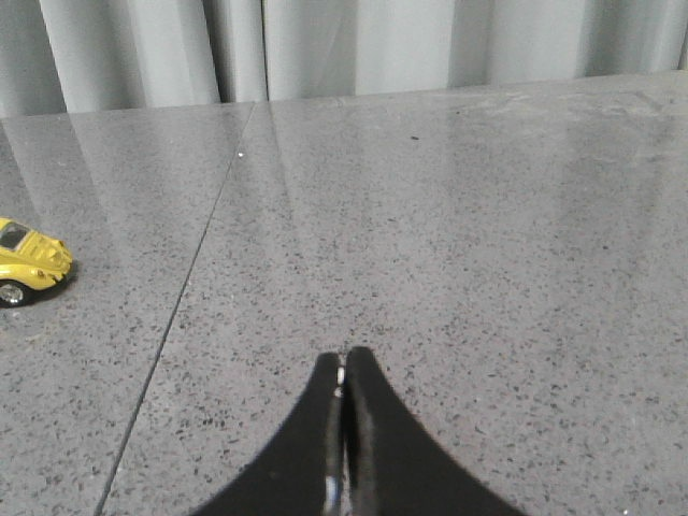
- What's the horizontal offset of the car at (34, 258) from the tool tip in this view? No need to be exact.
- 0.17m to the left.
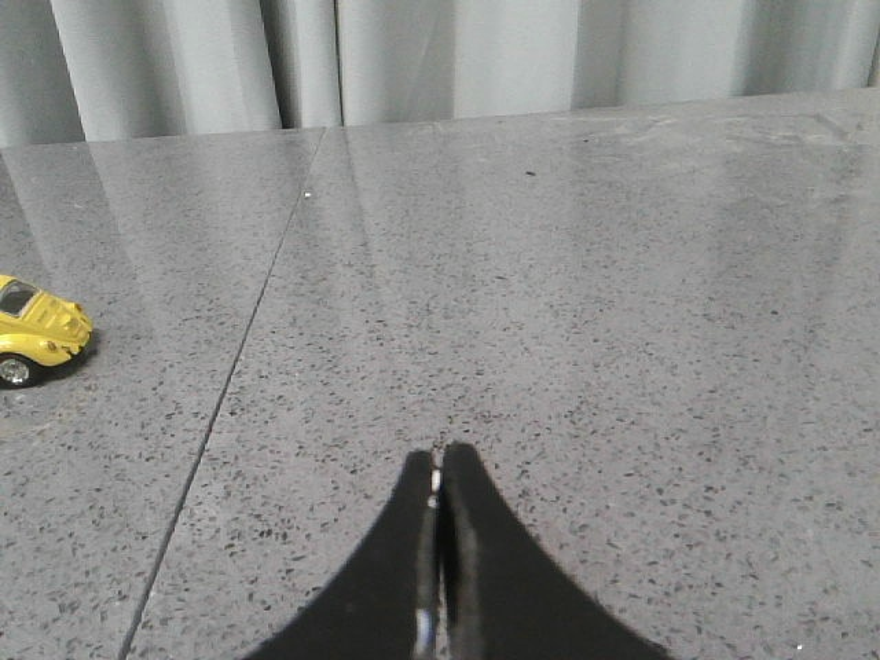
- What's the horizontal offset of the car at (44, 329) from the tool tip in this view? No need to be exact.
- 0.17m to the left.
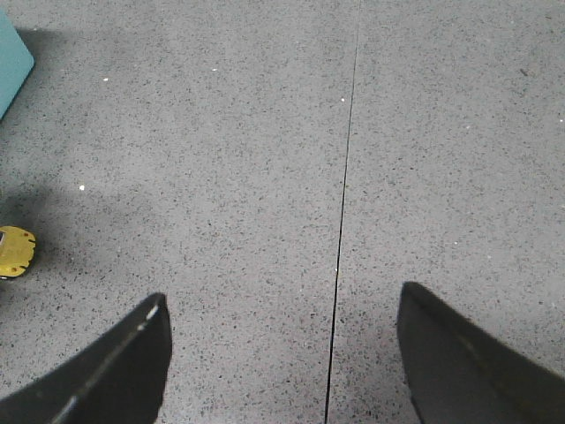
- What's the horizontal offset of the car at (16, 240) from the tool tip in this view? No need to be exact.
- 0.23m to the left.
